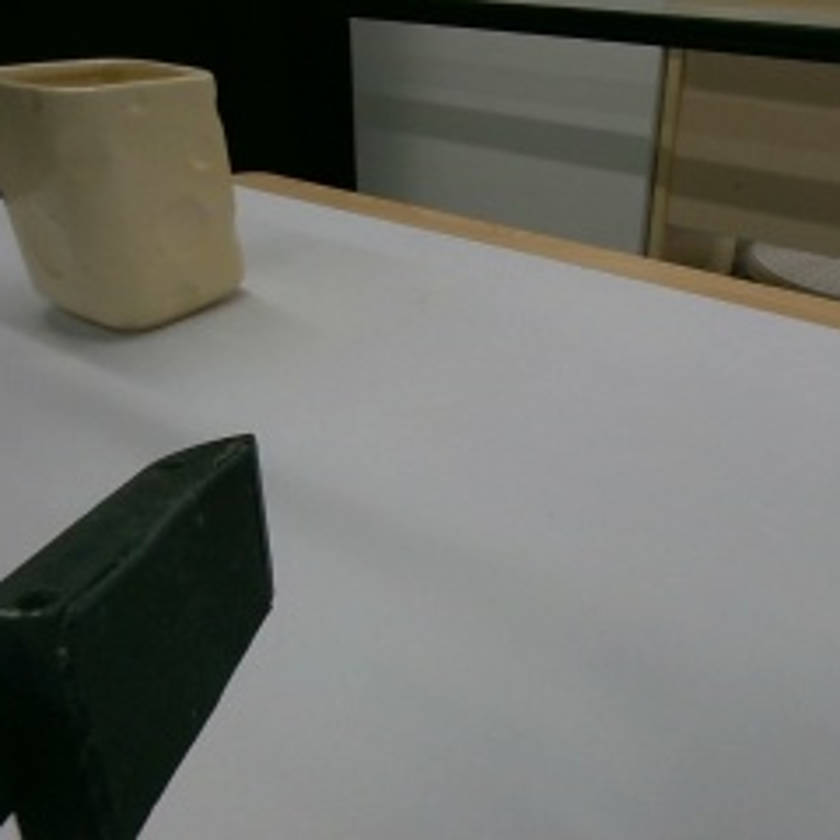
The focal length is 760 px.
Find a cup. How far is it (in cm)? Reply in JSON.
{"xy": [103, 131], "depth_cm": 31.5}
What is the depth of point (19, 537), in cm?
23.9
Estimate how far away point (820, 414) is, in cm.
32.7
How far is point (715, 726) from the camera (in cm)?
19.1
